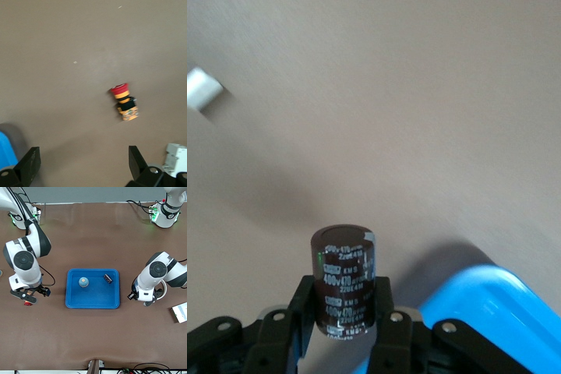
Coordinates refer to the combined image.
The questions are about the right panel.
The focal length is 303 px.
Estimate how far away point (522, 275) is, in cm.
25.6
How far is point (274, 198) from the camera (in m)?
0.227
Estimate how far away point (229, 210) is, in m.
0.226
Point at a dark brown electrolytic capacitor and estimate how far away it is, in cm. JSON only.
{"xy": [343, 266], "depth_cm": 12.8}
